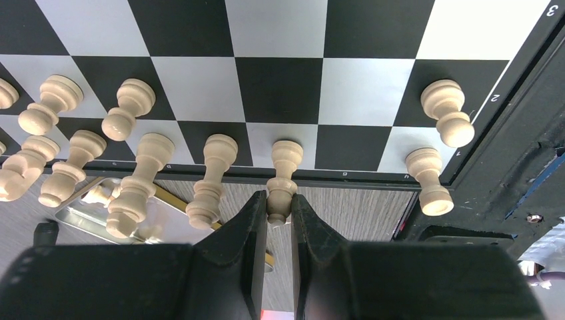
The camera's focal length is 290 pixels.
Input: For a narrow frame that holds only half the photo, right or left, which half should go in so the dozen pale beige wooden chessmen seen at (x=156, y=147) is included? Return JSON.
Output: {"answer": "left"}
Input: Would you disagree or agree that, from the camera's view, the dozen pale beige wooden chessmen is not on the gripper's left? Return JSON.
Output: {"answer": "disagree"}
